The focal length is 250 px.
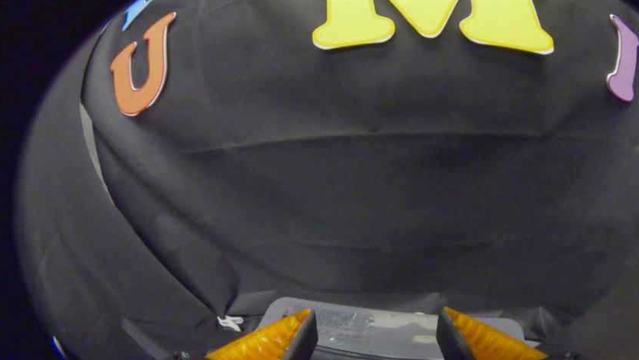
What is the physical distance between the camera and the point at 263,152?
392 millimetres

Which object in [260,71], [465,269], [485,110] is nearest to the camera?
[485,110]

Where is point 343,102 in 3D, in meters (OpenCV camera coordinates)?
(0.026, -0.117, 0.306)

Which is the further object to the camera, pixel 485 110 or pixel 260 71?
pixel 260 71

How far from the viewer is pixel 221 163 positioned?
1.427 ft

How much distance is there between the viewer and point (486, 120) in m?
0.257

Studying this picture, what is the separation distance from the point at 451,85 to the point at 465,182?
0.539ft

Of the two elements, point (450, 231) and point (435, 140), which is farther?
point (450, 231)

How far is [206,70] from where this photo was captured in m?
0.328

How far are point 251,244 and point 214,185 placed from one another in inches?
7.12

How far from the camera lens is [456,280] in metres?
0.420

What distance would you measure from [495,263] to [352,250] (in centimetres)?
29.7

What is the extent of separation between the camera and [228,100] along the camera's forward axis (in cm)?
35.1

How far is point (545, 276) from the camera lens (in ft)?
1.097

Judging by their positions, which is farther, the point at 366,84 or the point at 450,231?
the point at 450,231

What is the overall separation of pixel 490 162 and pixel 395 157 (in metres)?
0.138

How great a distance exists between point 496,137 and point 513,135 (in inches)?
1.03

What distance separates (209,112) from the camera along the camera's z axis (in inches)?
14.73

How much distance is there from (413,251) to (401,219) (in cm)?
8.9

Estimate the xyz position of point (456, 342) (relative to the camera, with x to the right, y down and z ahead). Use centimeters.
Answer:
(6.5, 9.4, 8.4)

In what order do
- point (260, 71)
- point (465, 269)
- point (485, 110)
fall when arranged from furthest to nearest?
point (465, 269) > point (260, 71) > point (485, 110)

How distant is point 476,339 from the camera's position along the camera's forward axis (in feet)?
0.262

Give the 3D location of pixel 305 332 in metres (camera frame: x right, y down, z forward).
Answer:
(-0.014, 0.098, 0.116)
